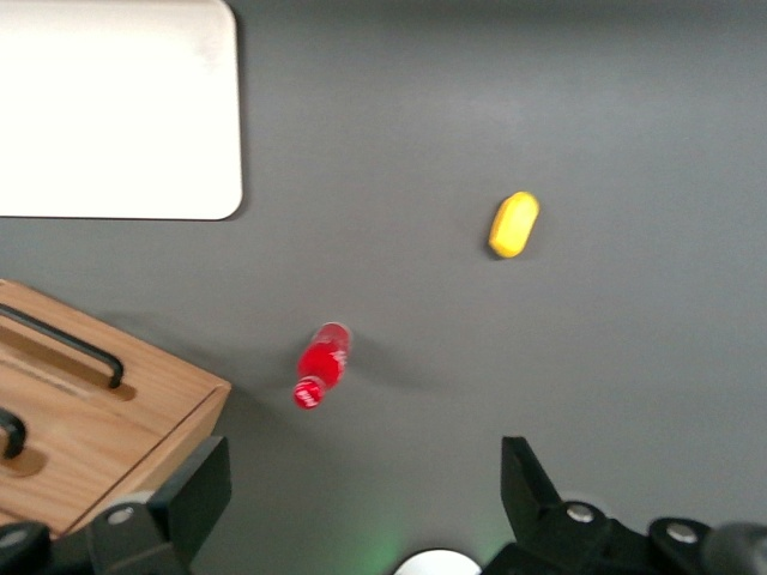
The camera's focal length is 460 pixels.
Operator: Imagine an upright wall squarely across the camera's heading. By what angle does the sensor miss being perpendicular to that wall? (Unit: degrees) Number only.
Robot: 11
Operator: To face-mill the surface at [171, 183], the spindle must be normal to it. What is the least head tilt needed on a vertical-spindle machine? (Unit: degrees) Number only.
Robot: 1
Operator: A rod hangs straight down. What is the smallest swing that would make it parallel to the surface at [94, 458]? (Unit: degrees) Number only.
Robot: 0
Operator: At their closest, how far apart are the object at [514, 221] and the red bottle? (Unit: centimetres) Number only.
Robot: 21
